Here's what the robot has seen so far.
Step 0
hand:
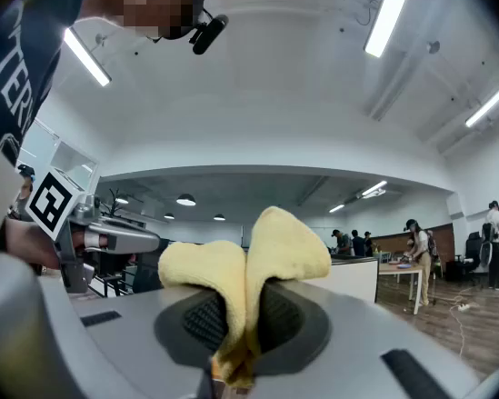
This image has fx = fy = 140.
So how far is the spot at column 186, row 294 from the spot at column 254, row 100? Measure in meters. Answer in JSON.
{"answer_m": 2.46}
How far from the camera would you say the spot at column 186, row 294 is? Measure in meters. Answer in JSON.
{"answer_m": 0.06}
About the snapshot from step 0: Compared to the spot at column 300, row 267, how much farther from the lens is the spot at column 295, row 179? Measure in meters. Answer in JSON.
{"answer_m": 4.07}
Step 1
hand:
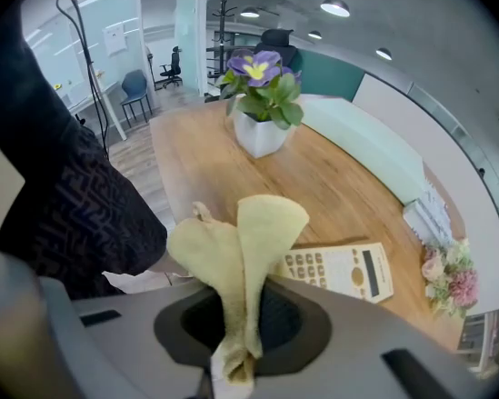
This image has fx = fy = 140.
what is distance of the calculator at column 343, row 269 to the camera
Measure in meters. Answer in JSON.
{"answer_m": 0.13}
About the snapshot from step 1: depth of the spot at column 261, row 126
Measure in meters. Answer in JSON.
{"answer_m": 0.18}
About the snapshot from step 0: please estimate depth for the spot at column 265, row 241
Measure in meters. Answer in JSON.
{"answer_m": 0.10}
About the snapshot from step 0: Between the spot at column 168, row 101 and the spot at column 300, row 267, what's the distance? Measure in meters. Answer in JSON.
{"answer_m": 2.97}
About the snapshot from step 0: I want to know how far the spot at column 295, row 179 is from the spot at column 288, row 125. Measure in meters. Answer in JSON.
{"answer_m": 2.54}
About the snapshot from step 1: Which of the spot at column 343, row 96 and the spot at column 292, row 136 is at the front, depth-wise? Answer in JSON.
{"answer": "spot at column 292, row 136"}
